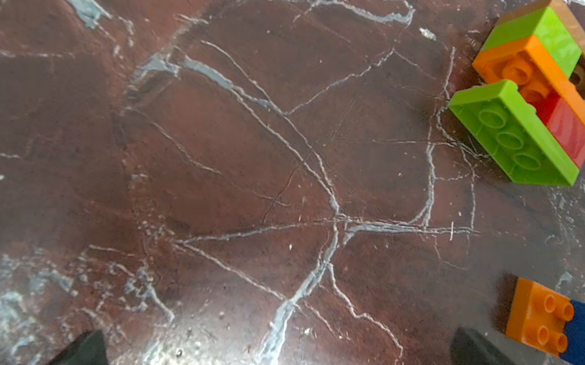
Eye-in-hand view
Question: At what distance from the camera does the spot at pixel column 476, row 339 appear?
Answer: 9.2 centimeters.

Question: At what distance from the camera does the spot at pixel column 358, row 162 appear?
Answer: 17.4 centimeters.

Question: At what distance from the camera does the spot at pixel column 523, row 244 appear?
Answer: 22.0 centimeters.

Question: At what distance from the camera does the spot at pixel column 284, row 101 appear?
Answer: 15.8 centimeters.

